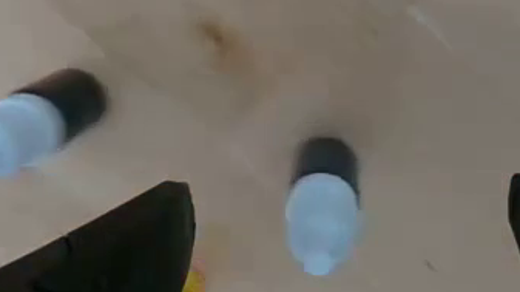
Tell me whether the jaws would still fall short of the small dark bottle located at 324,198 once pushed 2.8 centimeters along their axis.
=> no
